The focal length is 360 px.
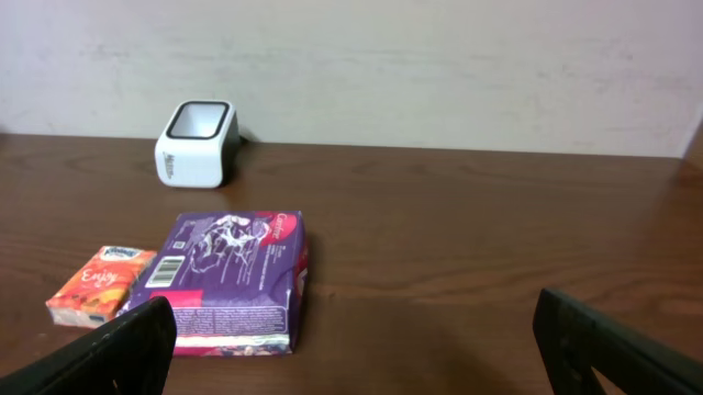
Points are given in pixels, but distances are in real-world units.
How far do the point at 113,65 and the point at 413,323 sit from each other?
0.59m

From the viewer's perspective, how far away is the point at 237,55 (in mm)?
540

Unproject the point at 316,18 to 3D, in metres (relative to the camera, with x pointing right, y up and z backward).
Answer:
(-0.045, 0.256, -0.509)

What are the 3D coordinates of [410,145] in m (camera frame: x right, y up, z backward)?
(0.105, 0.086, -0.605)

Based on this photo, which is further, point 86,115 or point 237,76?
point 86,115

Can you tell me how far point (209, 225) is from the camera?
1.019ft

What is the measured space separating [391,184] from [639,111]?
423mm

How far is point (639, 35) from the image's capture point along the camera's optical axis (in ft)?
1.65

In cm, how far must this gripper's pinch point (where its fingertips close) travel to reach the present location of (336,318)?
21.5

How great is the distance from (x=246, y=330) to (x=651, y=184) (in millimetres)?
585

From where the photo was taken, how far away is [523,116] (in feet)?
1.87

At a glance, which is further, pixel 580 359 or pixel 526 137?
pixel 526 137

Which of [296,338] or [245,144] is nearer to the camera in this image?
[296,338]

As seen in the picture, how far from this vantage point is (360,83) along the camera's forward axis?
55.4 centimetres

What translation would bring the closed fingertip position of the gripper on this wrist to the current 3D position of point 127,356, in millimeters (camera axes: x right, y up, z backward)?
(-45, 2, 22)

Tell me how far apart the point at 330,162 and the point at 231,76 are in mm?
207

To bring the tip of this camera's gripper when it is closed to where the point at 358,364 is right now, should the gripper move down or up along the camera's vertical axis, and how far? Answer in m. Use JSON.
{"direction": "down", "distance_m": 0.090}

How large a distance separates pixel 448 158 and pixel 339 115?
0.19m

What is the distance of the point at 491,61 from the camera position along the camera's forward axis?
1.741 ft

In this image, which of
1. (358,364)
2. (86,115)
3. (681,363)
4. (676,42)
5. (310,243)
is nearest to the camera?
(681,363)

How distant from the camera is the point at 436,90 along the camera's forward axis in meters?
0.56

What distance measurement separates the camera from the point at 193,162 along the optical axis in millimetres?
454

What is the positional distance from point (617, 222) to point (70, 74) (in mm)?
817

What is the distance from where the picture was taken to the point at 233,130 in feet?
1.67

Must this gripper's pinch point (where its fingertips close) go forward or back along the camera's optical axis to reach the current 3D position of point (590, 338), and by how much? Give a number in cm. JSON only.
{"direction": "back", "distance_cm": 1.9}

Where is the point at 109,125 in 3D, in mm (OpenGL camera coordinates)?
(-412, 121, -609)

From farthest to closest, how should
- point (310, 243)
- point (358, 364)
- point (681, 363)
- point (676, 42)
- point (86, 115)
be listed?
point (86, 115)
point (676, 42)
point (310, 243)
point (358, 364)
point (681, 363)
